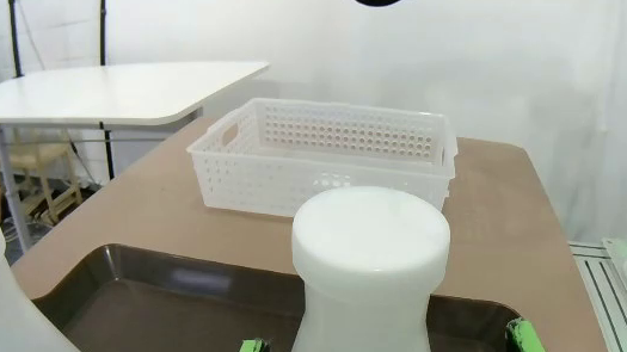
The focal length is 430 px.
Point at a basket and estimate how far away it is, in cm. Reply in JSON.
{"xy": [319, 141], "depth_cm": 62.2}
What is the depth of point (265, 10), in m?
1.440
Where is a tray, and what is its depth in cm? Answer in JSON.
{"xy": [131, 303], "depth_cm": 33.1}
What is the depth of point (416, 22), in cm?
134.6
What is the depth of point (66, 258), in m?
0.374
